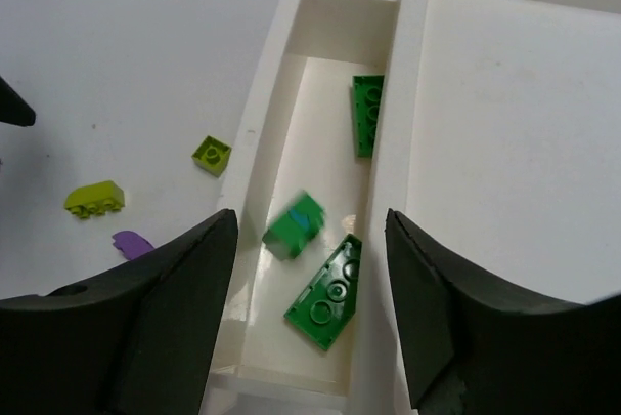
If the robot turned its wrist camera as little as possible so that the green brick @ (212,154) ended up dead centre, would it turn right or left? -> left
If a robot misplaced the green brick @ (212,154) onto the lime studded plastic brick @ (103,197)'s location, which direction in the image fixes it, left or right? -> right
